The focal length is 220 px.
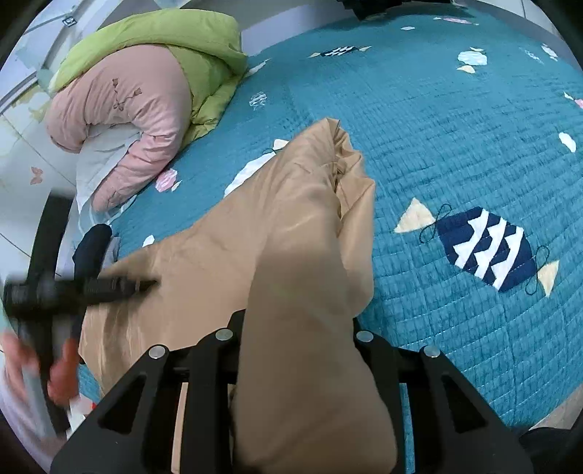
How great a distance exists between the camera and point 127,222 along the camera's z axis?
0.475 metres

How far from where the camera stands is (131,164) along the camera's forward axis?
0.429 meters

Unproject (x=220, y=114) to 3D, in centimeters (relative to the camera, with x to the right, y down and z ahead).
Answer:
(-17.1, -29.6, 46.5)

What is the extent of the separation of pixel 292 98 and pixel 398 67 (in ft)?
0.694

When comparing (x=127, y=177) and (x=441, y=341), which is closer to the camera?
(x=441, y=341)

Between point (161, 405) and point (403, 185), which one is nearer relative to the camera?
point (161, 405)

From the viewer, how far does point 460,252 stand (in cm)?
14.2

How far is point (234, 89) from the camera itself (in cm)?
53.4

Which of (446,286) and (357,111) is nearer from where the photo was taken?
(446,286)

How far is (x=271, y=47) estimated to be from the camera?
27.66 inches

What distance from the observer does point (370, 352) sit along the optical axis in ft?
0.230

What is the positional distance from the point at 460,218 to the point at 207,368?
204mm

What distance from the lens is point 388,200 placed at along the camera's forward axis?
0.633ft

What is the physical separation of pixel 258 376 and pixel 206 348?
22mm

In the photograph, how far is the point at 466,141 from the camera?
0.173 meters

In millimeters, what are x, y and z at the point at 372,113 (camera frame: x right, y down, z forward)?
(110, -167, 255)

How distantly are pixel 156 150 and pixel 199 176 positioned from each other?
15.6 centimetres
